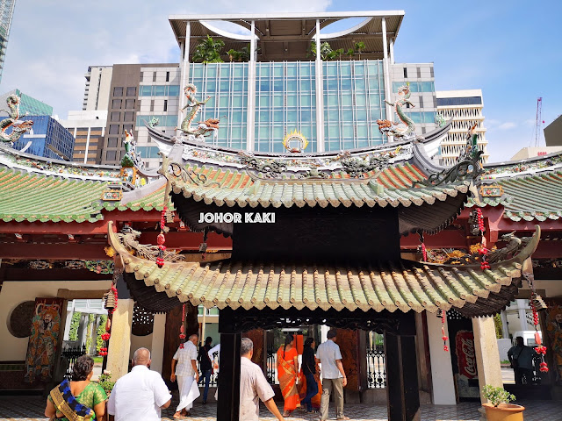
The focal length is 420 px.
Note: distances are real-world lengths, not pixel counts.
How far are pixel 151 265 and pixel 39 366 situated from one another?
948 centimetres

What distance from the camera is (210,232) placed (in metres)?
9.45

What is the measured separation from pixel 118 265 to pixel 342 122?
40.9 m

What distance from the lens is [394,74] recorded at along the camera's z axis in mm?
49156

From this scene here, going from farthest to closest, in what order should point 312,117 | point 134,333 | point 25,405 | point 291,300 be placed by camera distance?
point 312,117, point 134,333, point 25,405, point 291,300

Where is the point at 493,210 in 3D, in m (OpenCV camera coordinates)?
(4.10, -0.01, 8.07)

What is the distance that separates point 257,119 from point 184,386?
37.4 meters

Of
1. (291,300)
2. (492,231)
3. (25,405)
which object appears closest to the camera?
(291,300)

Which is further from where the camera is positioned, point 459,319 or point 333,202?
point 459,319

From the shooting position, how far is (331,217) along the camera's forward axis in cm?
584

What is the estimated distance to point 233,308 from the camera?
4.64m

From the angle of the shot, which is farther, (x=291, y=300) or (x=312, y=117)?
(x=312, y=117)

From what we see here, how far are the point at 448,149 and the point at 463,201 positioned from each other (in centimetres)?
7602

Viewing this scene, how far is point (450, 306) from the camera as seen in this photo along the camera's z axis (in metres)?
4.48

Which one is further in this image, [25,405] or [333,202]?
[25,405]

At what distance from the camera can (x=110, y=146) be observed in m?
64.9

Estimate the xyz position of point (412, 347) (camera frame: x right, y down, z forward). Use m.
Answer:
(1.63, 1.71, 5.21)

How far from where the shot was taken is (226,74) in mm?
45156

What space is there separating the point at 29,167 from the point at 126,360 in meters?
7.02

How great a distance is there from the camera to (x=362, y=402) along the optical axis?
36.1 feet

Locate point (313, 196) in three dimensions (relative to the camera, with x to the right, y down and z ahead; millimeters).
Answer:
(416, -177, 5434)

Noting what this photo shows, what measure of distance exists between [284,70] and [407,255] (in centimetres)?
3884

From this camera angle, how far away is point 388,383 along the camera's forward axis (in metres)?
5.54
